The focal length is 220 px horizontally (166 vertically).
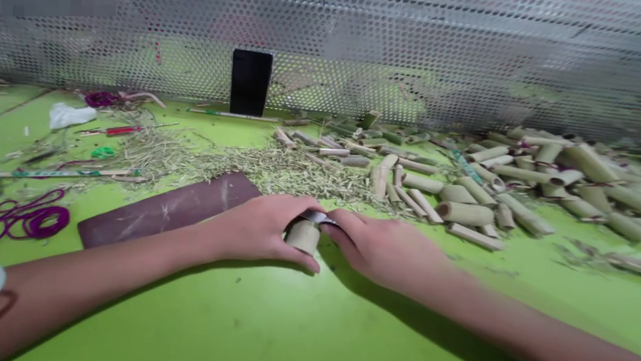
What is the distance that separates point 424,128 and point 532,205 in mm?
270

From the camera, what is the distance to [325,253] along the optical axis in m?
0.29

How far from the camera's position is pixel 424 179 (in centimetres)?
41.9

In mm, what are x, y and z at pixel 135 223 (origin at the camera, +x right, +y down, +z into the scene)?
(-225, 72, 225)

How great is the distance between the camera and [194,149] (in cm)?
33.7

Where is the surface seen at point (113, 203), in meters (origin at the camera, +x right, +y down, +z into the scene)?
(-0.270, 0.043, 0.231)

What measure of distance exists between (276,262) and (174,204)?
164 millimetres

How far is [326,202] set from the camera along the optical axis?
0.34m

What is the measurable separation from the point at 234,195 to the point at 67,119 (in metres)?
0.35

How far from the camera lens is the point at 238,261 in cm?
21.8

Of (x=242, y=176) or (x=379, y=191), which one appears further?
(x=379, y=191)

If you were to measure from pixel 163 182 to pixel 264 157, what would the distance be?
0.17m

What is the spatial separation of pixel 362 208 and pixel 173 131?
37.9 centimetres

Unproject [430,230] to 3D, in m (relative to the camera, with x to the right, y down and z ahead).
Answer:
(0.149, 0.092, 0.368)

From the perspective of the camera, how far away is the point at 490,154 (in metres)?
0.52

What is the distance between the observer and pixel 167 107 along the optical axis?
15.50 inches

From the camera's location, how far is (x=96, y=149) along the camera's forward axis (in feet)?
0.85

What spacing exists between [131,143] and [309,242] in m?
0.35

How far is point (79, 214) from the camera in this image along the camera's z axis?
0.21 meters
